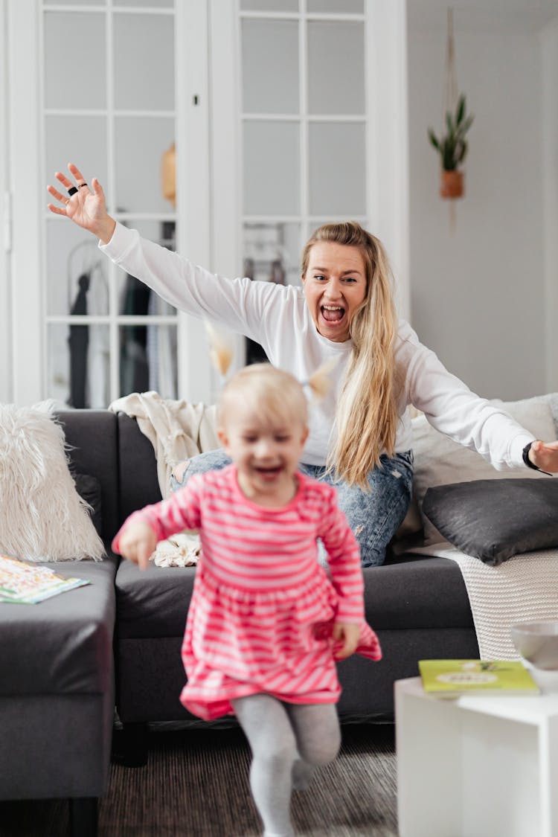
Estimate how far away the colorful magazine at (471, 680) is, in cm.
151.4
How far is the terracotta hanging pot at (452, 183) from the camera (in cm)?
447.3
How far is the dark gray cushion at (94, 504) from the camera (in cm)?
256.8
